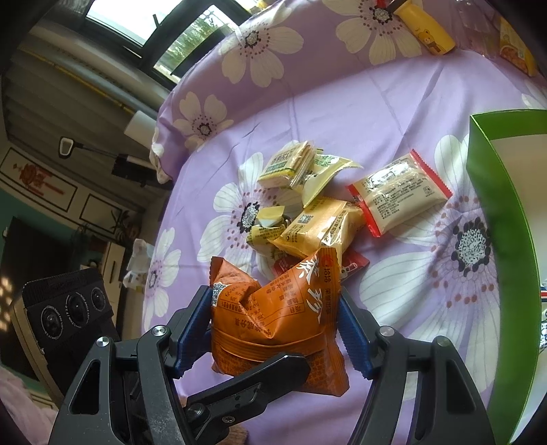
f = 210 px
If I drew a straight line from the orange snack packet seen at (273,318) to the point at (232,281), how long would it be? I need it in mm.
36 mm

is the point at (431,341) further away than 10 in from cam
no

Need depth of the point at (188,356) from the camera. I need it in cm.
7.3 cm

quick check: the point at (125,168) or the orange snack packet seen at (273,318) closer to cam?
the orange snack packet seen at (273,318)

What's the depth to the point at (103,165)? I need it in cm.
140.2 cm

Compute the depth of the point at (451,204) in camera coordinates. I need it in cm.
14.4 cm

